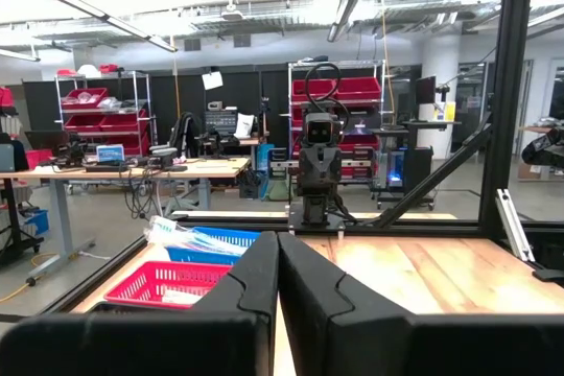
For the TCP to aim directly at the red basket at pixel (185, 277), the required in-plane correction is 4 inches to the left and 9 inches down.
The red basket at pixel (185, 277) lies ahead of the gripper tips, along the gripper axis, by 13 inches.
